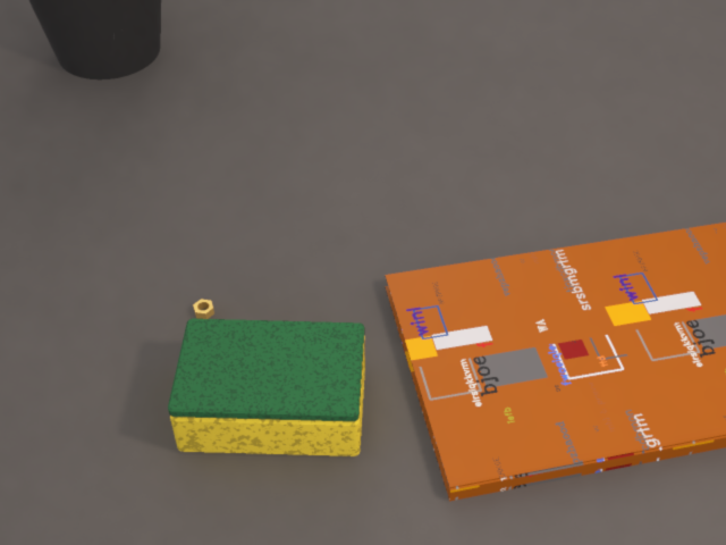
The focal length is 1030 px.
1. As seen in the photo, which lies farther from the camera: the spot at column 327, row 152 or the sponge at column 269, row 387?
the spot at column 327, row 152
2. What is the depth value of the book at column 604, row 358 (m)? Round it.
0.51 m
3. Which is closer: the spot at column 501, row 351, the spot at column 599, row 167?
the spot at column 501, row 351
